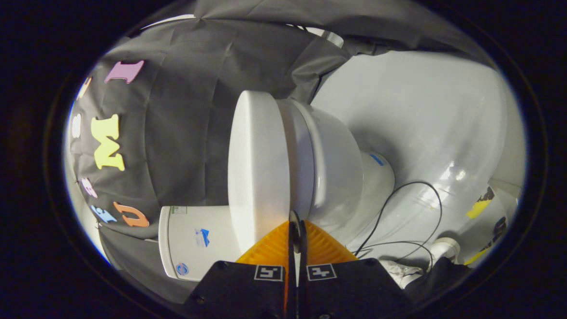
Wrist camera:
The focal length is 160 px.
Question: Is pixel x=221, y=204 out past 20 inches from the camera?
Answer: Yes.

Question: Give me the range from the camera to pixel x=357, y=268. [inches] Don't use digits.
Answer: Two inches.

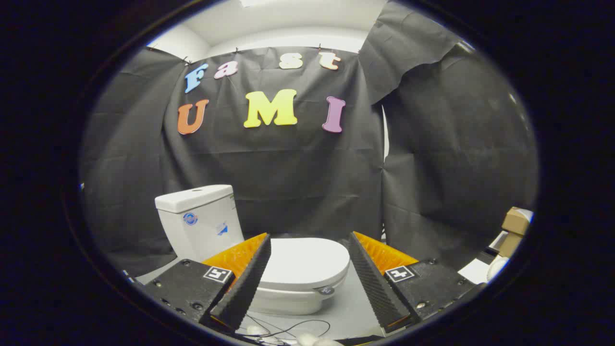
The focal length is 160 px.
Question: Is pixel x=371, y=212 out past 70 inches from the camera?
Answer: No.

Question: Give me the range from the camera to pixel x=198, y=248. [inches] Don't use digits.
Answer: Twelve inches.

